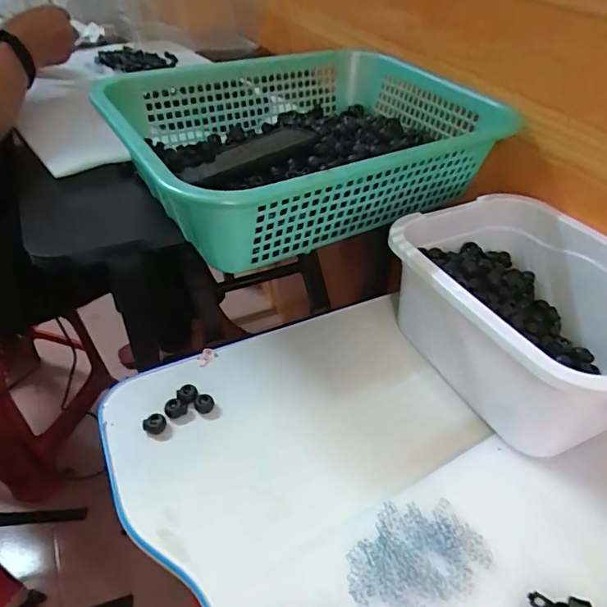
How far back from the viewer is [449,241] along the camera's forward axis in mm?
511

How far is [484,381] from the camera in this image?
392 millimetres

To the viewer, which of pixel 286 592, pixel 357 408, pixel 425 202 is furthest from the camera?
pixel 425 202

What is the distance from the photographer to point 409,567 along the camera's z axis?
32.6 centimetres

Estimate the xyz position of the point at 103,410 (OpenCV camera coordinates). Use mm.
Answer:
(-184, 98, 427)

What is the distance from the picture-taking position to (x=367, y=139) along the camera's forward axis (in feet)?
1.724

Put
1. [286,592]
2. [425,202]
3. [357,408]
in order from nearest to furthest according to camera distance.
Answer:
[286,592], [357,408], [425,202]

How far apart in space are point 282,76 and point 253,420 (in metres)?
0.421

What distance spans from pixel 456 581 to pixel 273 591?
4.98 inches

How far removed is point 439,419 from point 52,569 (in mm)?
902

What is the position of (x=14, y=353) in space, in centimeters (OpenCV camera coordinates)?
(-52.1, 9.1, 83.7)

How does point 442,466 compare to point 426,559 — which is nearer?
point 426,559

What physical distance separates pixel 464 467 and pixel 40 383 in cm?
124.8

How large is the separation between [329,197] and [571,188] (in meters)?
0.322

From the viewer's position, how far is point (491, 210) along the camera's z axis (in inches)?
19.92

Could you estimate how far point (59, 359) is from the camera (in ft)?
4.196

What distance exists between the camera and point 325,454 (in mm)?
402

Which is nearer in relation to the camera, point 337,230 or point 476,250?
point 337,230

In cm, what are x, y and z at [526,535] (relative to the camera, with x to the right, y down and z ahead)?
(16.7, 17.4, 34.8)

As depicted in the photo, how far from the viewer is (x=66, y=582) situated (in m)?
0.901

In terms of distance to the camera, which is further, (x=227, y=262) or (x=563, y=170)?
(x=563, y=170)

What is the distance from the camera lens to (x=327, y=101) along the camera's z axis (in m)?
0.635

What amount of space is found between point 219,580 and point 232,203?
0.266m
